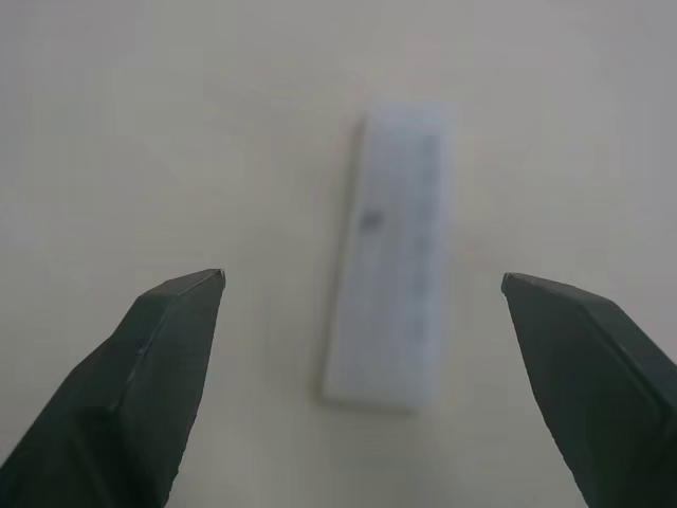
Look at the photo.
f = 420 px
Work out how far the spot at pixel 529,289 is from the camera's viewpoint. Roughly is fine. The camera sees the spot at pixel 529,289 at a depth of 90 mm.
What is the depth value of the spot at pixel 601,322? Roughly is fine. From the viewpoint of this photo, the spot at pixel 601,322 is 67 mm away.
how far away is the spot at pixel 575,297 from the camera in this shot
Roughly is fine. From where the picture was taken, the spot at pixel 575,297 is about 73 mm away.
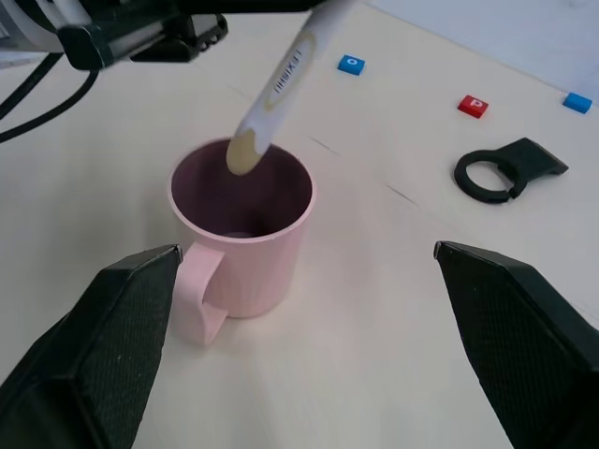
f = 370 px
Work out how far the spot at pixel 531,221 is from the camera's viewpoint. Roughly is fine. The camera sees the spot at pixel 531,221 at a depth of 351 mm.
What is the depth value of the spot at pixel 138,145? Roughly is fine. From the viewpoint of this photo, the spot at pixel 138,145 is 354 mm away.
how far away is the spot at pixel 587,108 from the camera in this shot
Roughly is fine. From where the picture was taken, the spot at pixel 587,108 is about 485 mm away.
